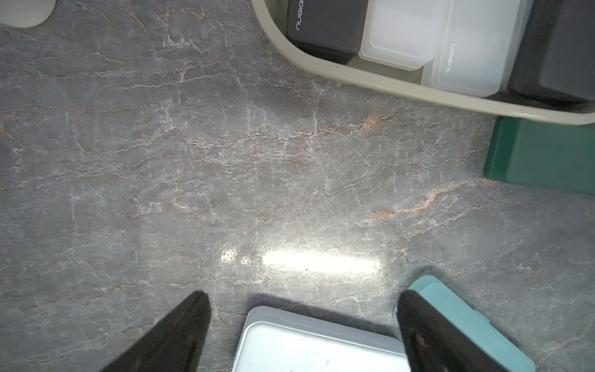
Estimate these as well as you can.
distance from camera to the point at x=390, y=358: 242 millimetres.
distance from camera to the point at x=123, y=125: 207 millimetres.
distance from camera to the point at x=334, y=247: 247 millimetres.
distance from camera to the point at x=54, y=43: 191 millimetres.
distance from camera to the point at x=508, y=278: 276 millimetres.
